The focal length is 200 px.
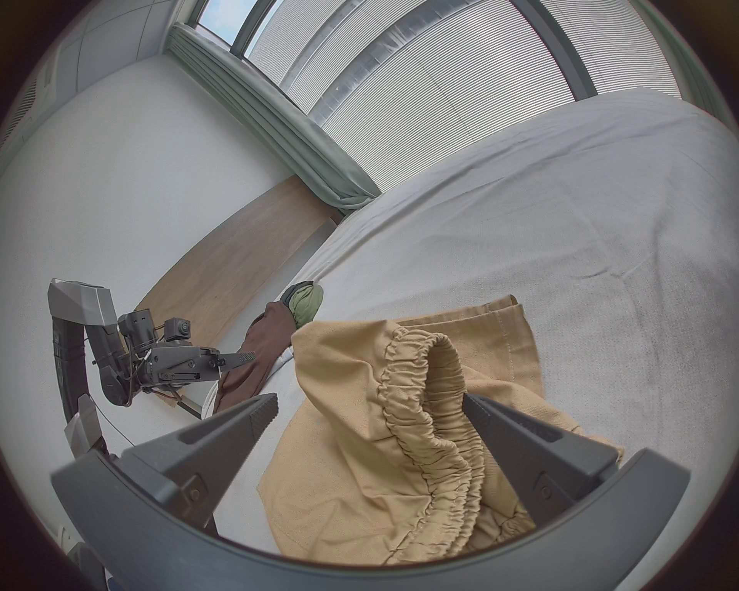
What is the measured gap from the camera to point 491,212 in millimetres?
260

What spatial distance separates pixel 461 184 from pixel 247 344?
699mm

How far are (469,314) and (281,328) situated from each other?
42.6 cm

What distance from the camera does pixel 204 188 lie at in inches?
32.27

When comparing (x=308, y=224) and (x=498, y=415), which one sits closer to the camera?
(x=498, y=415)

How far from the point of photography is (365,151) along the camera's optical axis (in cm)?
104.8

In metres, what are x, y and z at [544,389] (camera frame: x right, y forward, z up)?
(0.110, 0.093, -0.059)

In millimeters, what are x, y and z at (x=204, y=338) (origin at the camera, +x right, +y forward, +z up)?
(-721, 710, -180)

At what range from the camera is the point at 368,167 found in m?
1.124

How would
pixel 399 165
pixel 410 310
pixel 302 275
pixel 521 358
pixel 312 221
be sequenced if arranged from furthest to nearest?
pixel 312 221 → pixel 399 165 → pixel 302 275 → pixel 410 310 → pixel 521 358

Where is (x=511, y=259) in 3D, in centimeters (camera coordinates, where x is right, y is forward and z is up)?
(15.0, 18.2, 4.0)

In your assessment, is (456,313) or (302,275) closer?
(456,313)

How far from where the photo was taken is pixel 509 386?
104mm

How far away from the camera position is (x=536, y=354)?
108 mm

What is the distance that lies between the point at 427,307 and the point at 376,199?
3.657 feet

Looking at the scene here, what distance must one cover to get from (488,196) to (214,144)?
1519mm

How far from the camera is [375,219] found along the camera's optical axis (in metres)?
0.705

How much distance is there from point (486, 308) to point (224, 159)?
4.918 feet

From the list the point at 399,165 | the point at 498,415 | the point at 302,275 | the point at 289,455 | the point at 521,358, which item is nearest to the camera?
the point at 498,415

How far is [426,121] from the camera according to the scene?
0.809m

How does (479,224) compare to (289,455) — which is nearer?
(289,455)

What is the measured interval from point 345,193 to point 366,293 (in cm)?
107.6

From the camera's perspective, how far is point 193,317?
0.697m
